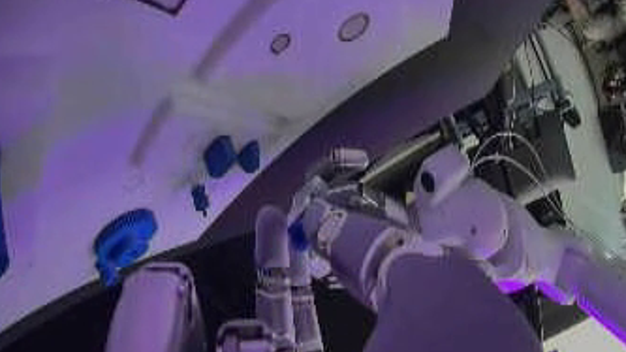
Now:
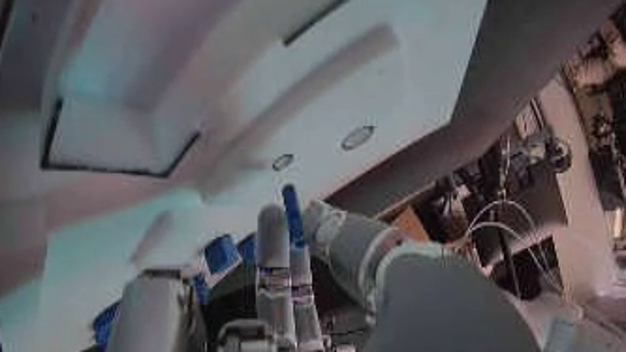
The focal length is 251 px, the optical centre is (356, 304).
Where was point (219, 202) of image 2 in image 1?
[220, 88]
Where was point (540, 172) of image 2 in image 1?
[548, 123]
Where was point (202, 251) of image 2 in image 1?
[202, 155]
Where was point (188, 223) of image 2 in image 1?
[190, 113]
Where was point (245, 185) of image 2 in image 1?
[244, 68]
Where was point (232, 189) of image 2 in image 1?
[232, 71]
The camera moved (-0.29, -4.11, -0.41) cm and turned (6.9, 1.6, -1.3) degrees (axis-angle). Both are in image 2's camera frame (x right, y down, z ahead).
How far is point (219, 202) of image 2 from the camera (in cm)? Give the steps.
Same point in image 1: (220, 88)
Lens distortion: too large to triangulate
Depth by eye: about 12.1 cm
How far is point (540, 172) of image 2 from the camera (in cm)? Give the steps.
Same point in image 1: (548, 123)
Lens distortion: too large to triangulate
Depth by eye: about 112.0 cm
